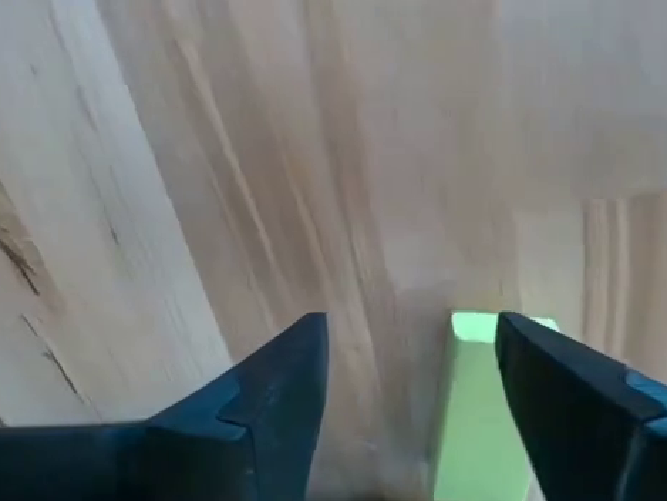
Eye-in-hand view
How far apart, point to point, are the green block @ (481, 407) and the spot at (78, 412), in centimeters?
Somewhere around 13.3 cm.
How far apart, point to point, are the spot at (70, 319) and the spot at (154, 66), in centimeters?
Somewhere around 8.3 cm.
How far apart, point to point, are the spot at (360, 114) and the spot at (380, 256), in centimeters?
Somewhere around 3.8 cm.
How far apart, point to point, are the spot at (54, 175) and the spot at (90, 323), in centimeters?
Somewhere around 4.6 cm.
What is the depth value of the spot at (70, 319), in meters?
Its depth is about 0.148 m.
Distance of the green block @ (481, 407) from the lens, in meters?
Depth: 0.128 m.
